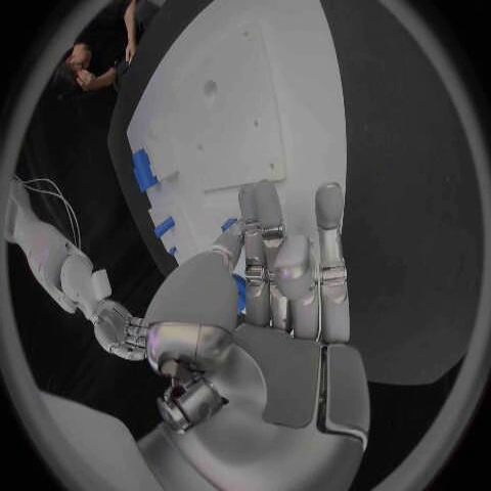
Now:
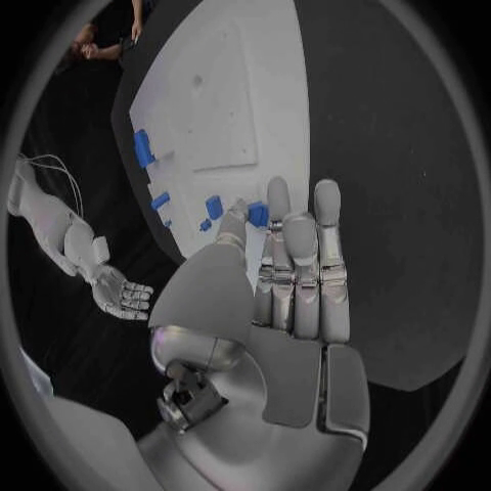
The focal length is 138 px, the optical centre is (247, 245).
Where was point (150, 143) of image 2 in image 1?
[151, 164]
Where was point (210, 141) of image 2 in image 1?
[226, 156]
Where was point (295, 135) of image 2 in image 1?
[329, 147]
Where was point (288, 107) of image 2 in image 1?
[322, 116]
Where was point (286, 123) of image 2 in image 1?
[320, 133]
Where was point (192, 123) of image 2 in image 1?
[203, 137]
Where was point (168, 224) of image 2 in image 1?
[172, 252]
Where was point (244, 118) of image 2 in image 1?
[272, 127]
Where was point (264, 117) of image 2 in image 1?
[294, 126]
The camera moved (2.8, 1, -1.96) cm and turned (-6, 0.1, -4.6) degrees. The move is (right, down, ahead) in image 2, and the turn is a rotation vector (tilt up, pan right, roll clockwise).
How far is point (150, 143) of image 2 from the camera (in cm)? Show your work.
Same point in image 1: (151, 164)
Lens distortion: too large to triangulate
Depth ≈ 19.8 cm
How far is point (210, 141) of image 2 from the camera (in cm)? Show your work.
Same point in image 1: (226, 156)
Lens distortion: too large to triangulate
Depth ≈ 13.7 cm
